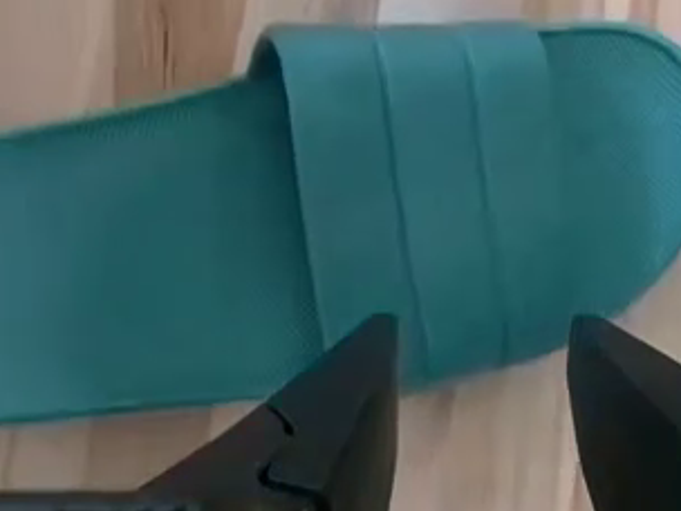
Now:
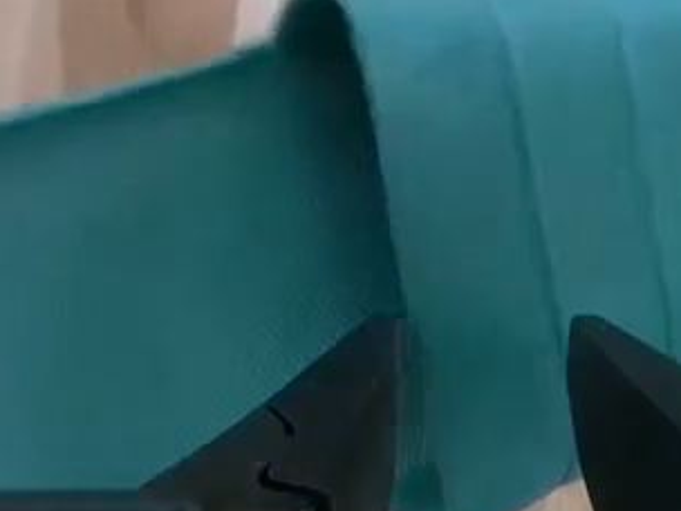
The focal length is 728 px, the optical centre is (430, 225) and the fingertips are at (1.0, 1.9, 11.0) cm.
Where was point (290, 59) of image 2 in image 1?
[258, 88]
